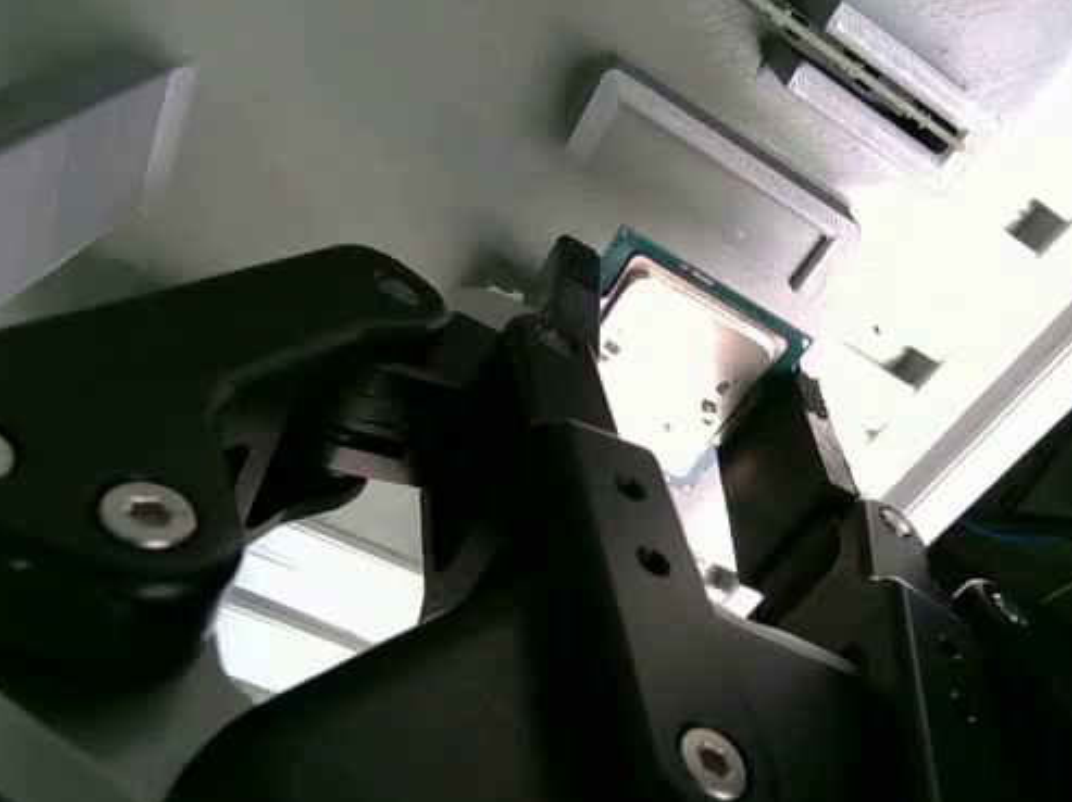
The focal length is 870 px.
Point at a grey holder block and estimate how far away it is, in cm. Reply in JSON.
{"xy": [35, 166], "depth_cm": 12.6}
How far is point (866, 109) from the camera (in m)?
0.144
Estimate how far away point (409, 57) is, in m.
0.161
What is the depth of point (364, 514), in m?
0.233
